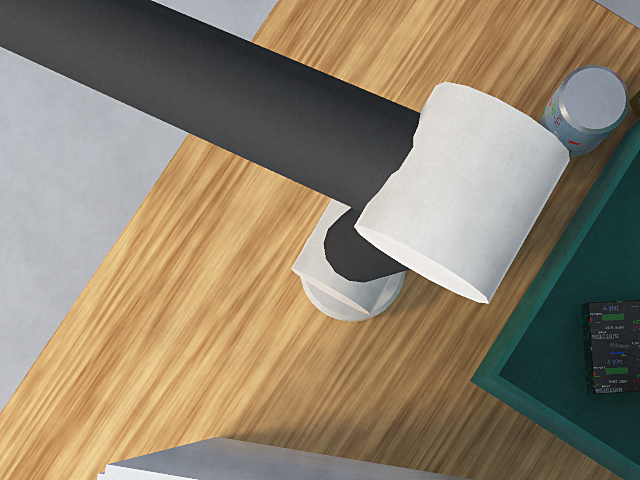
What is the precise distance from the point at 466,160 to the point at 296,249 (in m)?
0.71

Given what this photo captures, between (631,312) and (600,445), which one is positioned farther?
(631,312)

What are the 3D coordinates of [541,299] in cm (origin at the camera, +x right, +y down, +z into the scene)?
(19.4, 5.2, 120.1)

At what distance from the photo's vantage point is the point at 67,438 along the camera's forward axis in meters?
1.36

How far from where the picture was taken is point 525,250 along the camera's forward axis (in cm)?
137.9

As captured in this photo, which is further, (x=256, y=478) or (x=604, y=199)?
(x=604, y=199)

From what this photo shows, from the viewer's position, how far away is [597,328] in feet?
4.35

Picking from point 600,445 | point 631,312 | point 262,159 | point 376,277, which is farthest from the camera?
point 631,312

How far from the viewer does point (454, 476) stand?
1.35m

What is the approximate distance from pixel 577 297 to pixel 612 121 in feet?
0.64

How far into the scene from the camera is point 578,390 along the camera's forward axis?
1357 mm

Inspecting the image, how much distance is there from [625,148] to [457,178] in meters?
0.65

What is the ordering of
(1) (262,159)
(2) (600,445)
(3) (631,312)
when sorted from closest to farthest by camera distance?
1. (1) (262,159)
2. (2) (600,445)
3. (3) (631,312)

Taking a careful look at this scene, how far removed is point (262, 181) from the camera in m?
1.39

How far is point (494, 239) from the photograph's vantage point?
677 mm

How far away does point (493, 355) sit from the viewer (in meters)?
1.28

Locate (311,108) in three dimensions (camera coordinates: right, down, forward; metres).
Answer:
(-0.004, -0.068, 0.715)

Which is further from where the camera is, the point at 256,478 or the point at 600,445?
the point at 600,445

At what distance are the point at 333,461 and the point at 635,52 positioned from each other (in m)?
0.53

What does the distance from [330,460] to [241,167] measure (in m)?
0.33

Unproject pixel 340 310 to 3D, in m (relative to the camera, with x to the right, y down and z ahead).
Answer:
(0.020, 0.069, 1.338)

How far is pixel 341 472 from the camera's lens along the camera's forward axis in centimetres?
103.3

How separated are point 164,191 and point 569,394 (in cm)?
45.2
